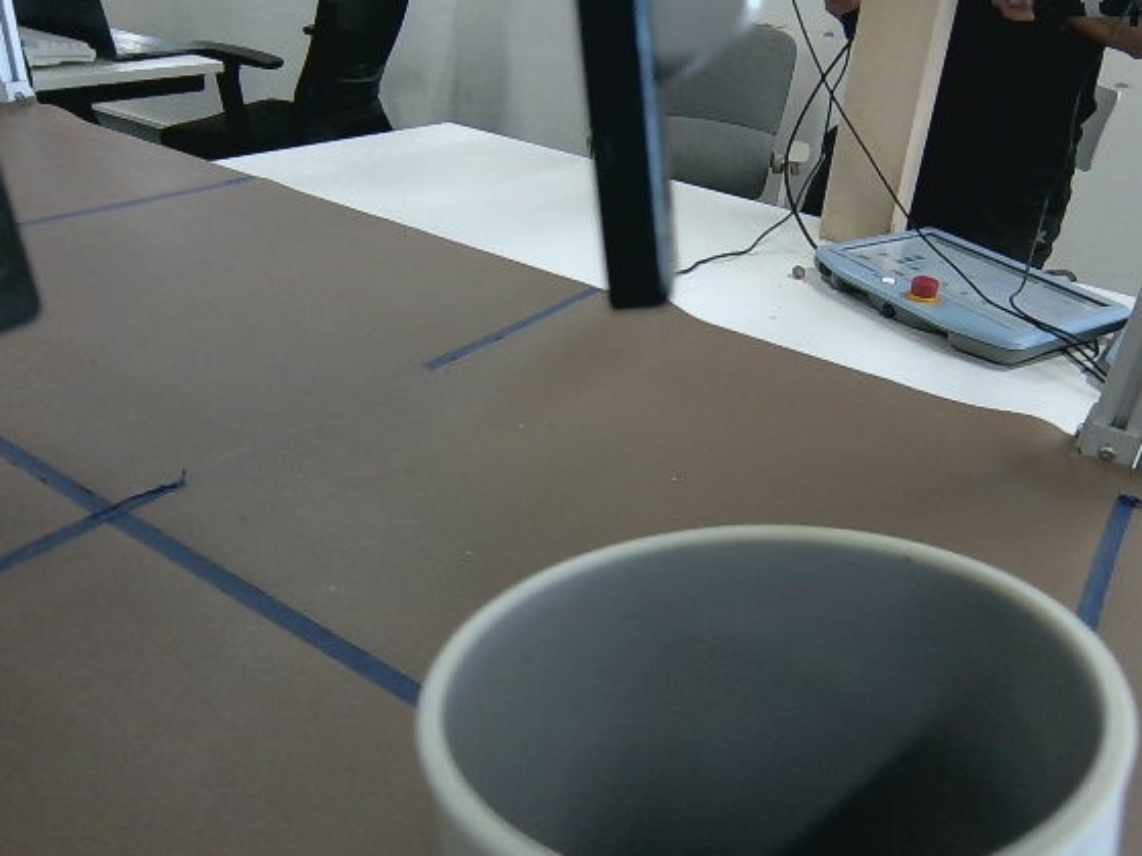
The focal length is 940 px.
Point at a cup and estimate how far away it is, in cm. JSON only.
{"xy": [716, 726], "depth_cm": 15.0}
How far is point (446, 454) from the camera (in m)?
0.513
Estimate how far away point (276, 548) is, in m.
0.429
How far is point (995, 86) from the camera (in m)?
1.391
